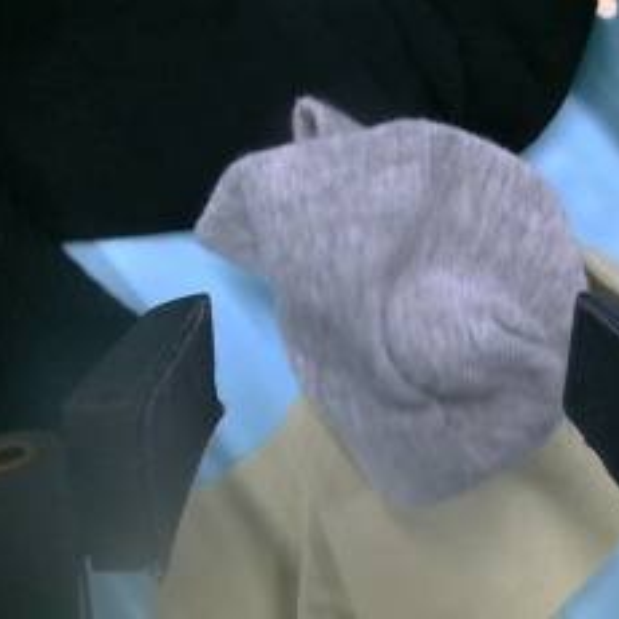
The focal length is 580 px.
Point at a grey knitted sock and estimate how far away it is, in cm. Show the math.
Pixel: (397, 223)
Endpoints: (297, 103), (536, 447)
Apparent size = sqrt((536 - 297)^2 + (447 - 103)^2) = 419 px
True size ≈ 8.4 cm
Depth = focal length * true size / apparent size = 580 * 8.4 / 419 = 11.6 cm
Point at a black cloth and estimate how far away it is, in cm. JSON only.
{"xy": [20, 113], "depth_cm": 16.5}
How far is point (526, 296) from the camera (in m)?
0.12
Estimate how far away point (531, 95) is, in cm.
15.1
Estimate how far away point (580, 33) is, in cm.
14.8
